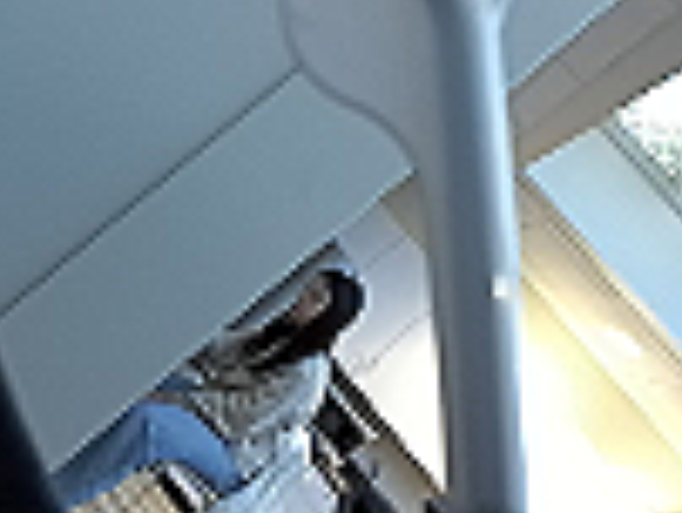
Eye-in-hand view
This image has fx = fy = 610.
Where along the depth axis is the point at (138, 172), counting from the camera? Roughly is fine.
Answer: 40 cm
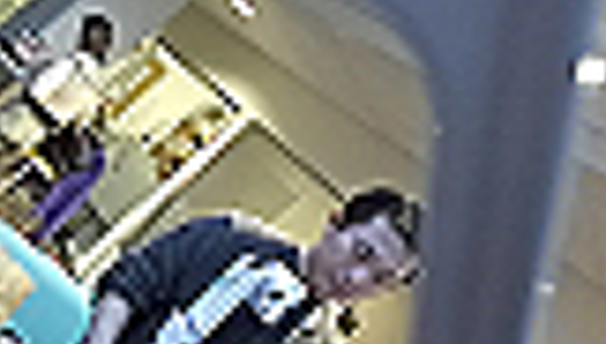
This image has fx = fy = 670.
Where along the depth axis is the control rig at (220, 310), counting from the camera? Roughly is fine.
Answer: 143 cm
